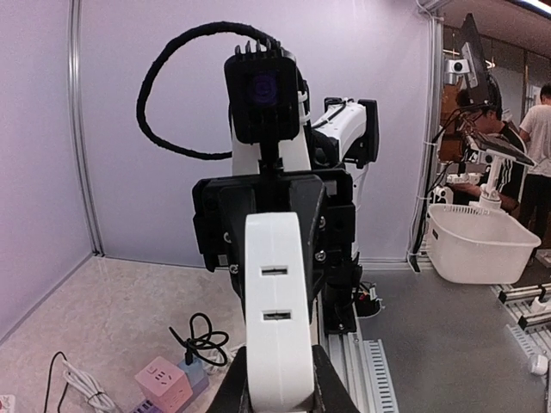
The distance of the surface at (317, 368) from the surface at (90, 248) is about 1.055m.
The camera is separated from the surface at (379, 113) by 0.727m.
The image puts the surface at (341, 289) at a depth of 0.632m.
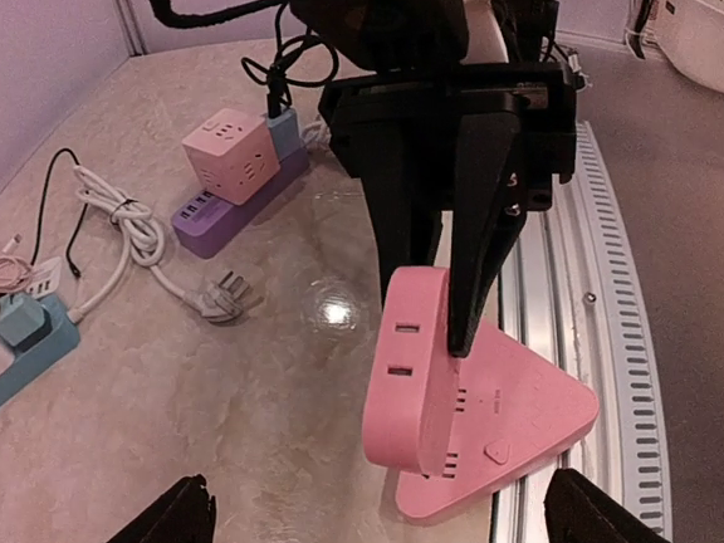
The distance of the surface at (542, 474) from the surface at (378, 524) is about 0.111m.
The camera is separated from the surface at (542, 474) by 0.253m.
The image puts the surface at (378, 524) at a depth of 0.245m.
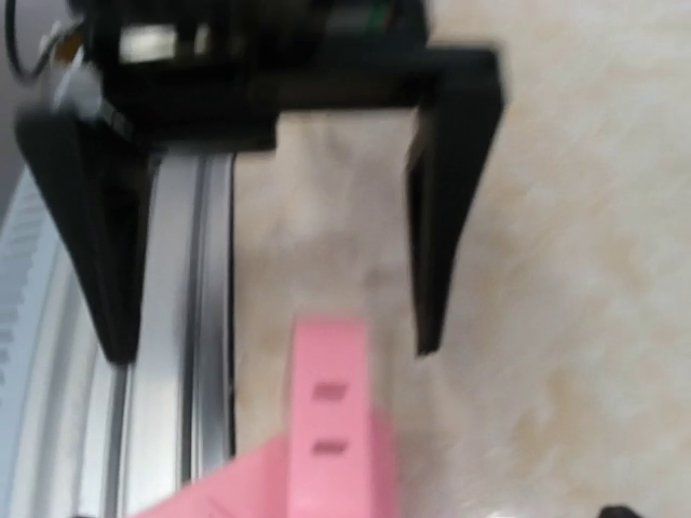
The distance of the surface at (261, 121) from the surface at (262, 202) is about 0.095m.
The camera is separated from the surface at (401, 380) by 0.216m.
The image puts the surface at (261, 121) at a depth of 0.187m.
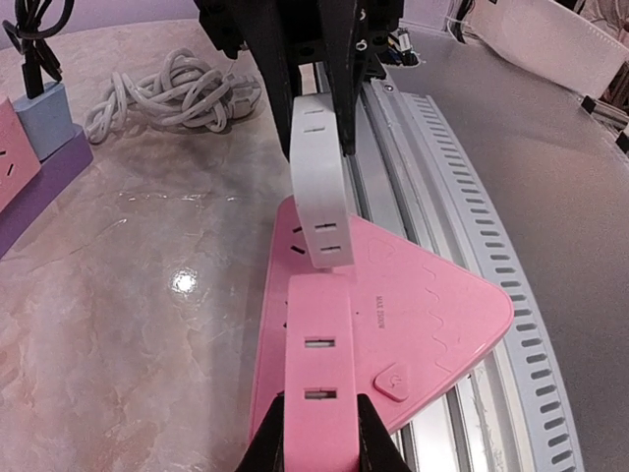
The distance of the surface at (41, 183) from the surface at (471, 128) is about 0.393m.
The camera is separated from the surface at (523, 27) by 0.450m.
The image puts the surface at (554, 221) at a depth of 0.257m.
